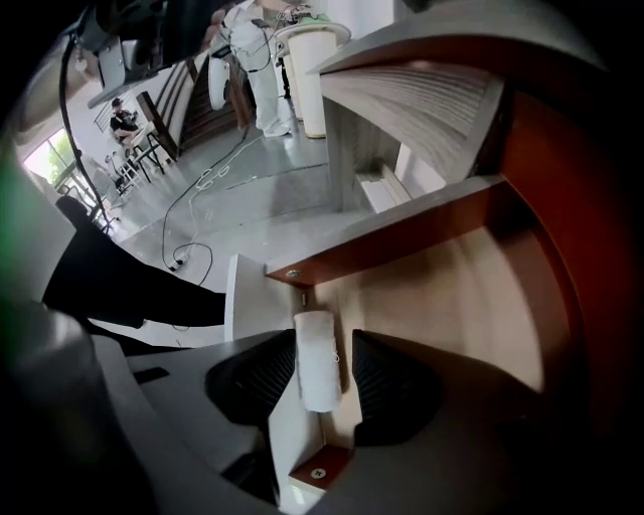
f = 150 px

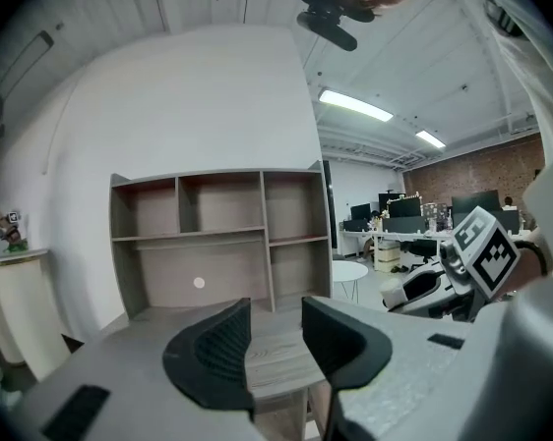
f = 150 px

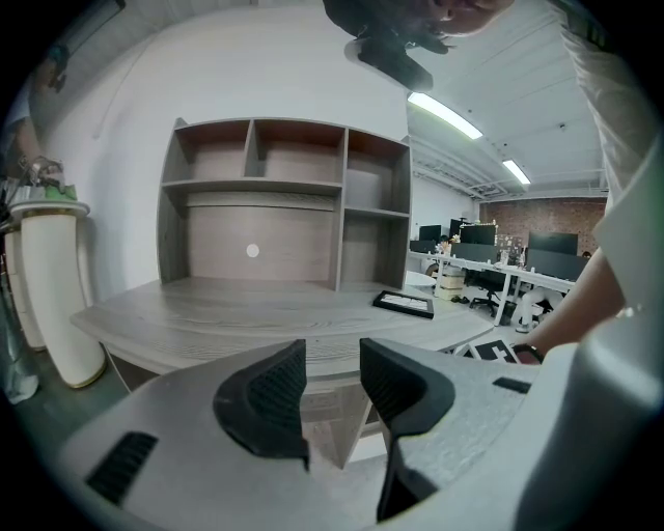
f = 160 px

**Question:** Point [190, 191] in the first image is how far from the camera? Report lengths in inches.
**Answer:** 29.6 inches.

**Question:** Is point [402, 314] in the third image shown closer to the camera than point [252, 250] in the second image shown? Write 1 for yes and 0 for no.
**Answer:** 1

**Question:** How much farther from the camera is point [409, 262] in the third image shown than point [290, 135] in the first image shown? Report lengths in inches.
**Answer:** 112.5 inches.

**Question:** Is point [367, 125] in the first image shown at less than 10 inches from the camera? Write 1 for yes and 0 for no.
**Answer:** 0

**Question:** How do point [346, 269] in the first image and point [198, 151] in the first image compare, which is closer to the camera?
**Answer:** Point [346, 269] in the first image.

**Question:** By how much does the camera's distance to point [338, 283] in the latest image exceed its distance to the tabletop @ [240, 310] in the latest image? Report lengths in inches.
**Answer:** 7.5 inches.

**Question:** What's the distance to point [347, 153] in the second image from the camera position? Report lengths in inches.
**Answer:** 142.9 inches.

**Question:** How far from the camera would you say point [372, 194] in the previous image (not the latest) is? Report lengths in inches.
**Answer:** 161.6 inches.

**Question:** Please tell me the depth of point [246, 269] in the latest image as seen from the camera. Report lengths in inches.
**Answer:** 21.7 inches.

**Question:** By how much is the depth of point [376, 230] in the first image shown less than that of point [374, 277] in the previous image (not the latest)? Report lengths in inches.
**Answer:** 88.1 inches.

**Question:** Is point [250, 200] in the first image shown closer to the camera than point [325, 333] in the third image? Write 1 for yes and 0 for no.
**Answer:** 0

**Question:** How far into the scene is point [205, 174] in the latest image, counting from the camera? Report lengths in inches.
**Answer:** 18.1 inches.

